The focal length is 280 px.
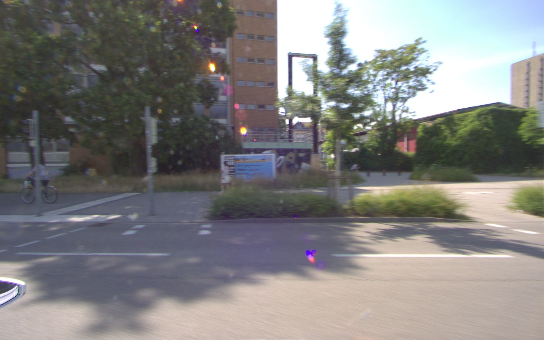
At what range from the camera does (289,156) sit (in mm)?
18986

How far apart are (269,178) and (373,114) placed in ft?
28.1

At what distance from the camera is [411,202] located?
818 cm

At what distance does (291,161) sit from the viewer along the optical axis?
18.9 meters

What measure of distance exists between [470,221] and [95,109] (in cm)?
1795

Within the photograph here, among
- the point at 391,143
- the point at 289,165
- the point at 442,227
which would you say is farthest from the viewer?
the point at 391,143

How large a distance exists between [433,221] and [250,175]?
1155cm

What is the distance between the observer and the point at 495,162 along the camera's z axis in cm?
2556

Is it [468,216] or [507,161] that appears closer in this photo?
[468,216]

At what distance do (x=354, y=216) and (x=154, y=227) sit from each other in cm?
570

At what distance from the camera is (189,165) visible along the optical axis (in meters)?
24.3

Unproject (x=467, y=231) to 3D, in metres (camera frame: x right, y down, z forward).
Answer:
(4.70, 1.31, 6.71)

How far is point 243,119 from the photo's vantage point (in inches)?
1790

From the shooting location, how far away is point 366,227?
7345 millimetres

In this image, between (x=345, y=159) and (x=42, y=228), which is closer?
(x=42, y=228)

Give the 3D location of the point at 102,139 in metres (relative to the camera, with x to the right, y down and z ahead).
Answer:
(-9.97, -2.00, 16.33)

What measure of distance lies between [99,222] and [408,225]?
29.4 ft

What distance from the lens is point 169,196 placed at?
1340 centimetres

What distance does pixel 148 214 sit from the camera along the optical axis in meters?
9.44

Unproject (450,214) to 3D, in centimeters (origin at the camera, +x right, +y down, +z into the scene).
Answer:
(521, 111, 812)

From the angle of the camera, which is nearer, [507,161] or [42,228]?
[42,228]

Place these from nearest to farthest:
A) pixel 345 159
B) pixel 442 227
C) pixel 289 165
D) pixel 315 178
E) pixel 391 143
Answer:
pixel 442 227
pixel 315 178
pixel 289 165
pixel 391 143
pixel 345 159

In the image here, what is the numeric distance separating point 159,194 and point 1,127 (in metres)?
12.9
